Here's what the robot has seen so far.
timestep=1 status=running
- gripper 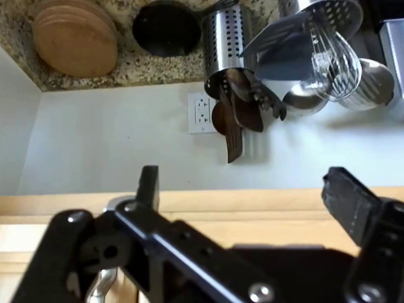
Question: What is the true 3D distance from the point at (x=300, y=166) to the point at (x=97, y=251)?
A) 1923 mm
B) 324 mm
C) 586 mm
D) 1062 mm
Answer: C

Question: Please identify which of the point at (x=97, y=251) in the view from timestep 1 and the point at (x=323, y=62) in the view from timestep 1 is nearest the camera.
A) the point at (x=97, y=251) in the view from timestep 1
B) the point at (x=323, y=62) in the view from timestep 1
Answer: A

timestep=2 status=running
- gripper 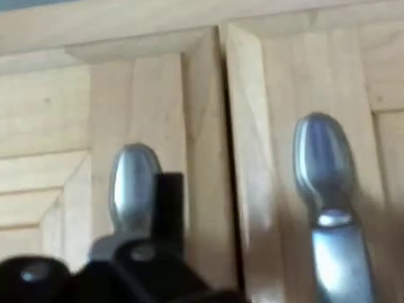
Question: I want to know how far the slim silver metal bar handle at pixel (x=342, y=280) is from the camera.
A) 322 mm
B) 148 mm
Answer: B

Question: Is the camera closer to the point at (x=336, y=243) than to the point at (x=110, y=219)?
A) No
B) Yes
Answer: B

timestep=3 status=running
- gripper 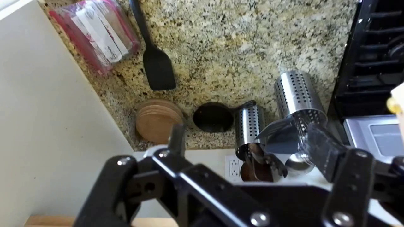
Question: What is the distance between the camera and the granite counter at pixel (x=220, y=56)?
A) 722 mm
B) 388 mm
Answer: A

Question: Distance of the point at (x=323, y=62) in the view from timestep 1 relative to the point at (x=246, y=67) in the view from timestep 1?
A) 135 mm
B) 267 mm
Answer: A

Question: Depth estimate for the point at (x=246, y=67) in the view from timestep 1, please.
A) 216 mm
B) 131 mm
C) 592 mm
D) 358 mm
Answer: C

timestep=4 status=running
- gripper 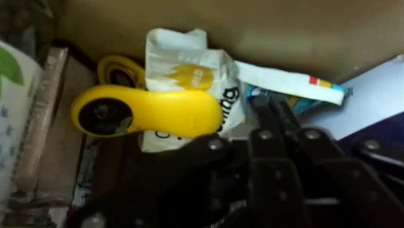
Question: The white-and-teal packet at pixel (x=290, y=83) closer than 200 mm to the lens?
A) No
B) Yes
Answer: B

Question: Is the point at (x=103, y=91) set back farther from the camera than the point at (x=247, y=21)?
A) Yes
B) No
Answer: A

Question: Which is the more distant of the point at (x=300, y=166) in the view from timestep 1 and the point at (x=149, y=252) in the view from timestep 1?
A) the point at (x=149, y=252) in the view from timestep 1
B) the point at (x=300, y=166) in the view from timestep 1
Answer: B

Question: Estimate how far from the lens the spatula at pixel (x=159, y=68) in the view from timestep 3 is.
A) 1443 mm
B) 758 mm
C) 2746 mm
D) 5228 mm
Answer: B

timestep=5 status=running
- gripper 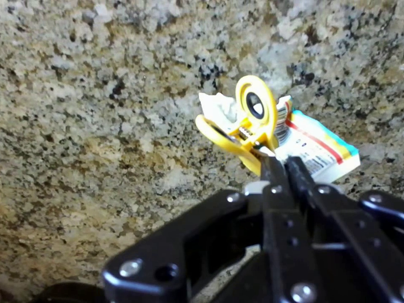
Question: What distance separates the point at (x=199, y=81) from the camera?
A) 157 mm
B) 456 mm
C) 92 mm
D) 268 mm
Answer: D

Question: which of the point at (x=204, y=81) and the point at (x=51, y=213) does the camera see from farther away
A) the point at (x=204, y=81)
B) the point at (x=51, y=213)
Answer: B

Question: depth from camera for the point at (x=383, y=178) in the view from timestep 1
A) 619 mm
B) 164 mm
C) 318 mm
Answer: A

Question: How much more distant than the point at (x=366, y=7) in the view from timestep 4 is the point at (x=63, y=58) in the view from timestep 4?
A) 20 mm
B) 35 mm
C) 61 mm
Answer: C

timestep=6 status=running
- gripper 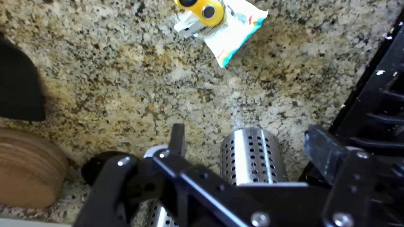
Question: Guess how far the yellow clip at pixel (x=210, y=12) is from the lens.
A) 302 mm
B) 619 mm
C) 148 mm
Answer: A

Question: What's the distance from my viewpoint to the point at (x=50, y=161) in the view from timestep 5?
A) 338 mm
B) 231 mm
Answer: A

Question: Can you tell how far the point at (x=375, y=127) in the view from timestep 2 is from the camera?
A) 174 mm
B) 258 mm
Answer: A

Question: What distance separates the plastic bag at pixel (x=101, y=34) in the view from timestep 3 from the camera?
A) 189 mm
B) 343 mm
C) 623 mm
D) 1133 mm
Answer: C

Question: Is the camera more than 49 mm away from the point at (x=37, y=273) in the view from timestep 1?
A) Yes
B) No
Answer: A

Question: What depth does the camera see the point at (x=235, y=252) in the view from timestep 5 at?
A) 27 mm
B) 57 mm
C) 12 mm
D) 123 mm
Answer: D

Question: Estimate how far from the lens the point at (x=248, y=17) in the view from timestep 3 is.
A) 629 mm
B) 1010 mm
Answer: A

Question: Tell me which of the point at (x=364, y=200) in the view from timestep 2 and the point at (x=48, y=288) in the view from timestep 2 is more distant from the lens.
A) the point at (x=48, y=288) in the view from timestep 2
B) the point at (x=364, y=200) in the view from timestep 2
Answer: B

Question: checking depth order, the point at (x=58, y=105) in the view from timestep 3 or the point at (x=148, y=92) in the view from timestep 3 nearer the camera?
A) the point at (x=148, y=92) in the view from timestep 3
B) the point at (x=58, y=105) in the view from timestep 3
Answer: B

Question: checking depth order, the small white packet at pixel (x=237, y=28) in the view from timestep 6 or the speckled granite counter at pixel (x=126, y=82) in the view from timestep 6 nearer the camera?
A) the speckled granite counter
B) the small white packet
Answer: B

